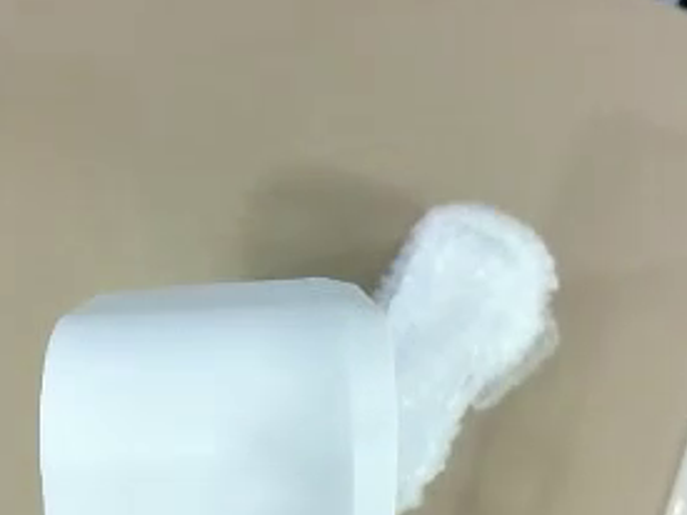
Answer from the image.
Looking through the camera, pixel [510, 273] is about 43.1 centimeters away.
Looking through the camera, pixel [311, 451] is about 10.4 centimeters away.
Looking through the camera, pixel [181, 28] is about 49.6 centimeters away.
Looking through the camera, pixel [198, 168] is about 49.4 centimeters away.
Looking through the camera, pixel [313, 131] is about 50.4 centimeters away.
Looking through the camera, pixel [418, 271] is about 43.2 centimeters away.
